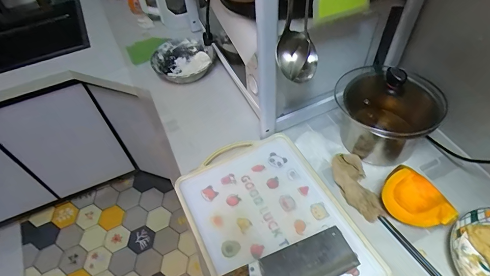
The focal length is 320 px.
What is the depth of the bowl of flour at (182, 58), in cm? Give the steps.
Endpoints: (149, 60), (214, 60)
Real size ≈ 18.4 cm
Size in pixels = 214 - 149 = 65 px
Depth = focal length * real size / size in pixels = 320 * 18.4 / 65 = 90.6 cm
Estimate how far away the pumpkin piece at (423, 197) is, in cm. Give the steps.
Endpoints: (394, 168), (450, 223)
Real size ≈ 15.0 cm
Size in pixels = sqrt((450 - 394)^2 + (223 - 168)^2) = 78 px
Depth = focal length * real size / size in pixels = 320 * 15.0 / 78 = 61.5 cm
